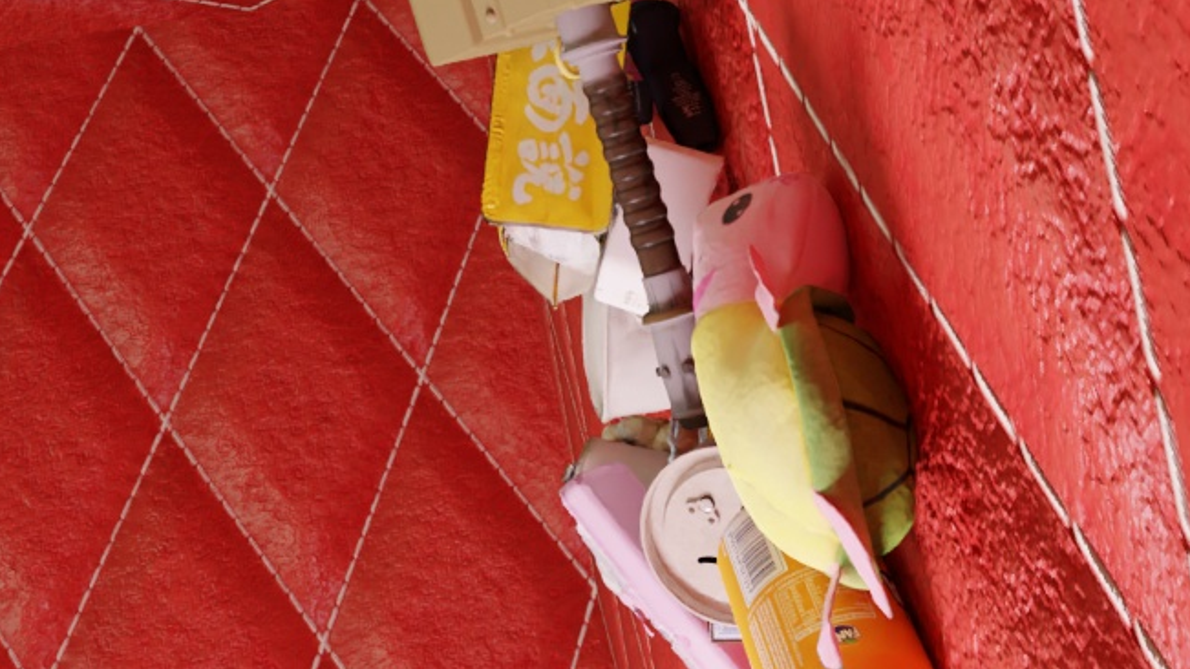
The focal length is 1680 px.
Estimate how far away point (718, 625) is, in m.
1.05
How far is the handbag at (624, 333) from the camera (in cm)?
122.1
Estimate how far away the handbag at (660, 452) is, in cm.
131.8
